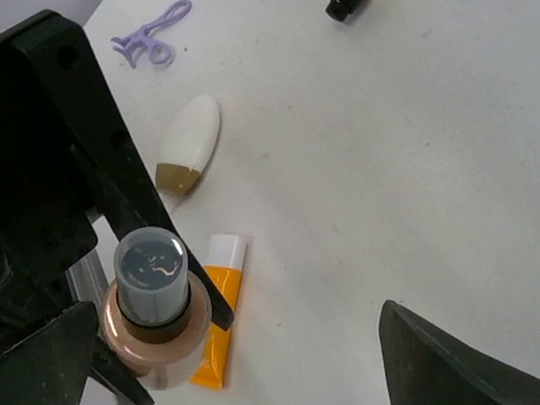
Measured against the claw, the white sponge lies left.
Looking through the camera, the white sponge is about 46.5 cm away.
